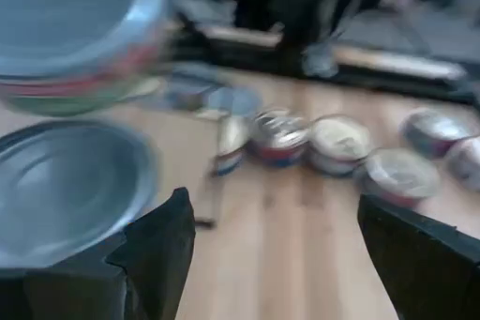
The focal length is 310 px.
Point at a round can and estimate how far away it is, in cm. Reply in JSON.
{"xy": [339, 144], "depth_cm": 40.0}
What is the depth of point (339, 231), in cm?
35.3
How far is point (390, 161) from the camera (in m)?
0.387
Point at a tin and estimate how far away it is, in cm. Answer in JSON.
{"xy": [433, 130], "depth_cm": 45.5}
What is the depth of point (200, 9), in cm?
74.0
